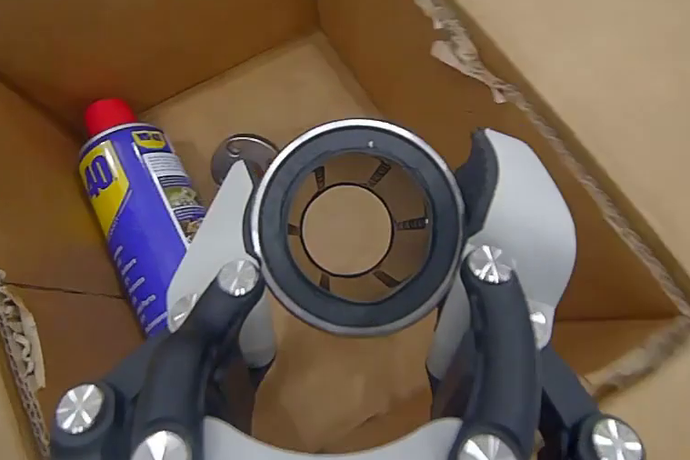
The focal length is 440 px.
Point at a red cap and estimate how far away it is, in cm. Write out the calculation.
Position in the image: (106, 113)
Edges: (85, 121), (129, 106)
Apparent size = sqrt((129 - 85)^2 + (121 - 106)^2) = 46 px
Actual size ≈ 3.1 cm
Distance from the camera = focal length * actual size / apparent size = 440 * 3.1 / 46 = 29.7 cm
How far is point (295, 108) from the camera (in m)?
0.36
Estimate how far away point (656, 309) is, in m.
0.17
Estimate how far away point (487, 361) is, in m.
0.07
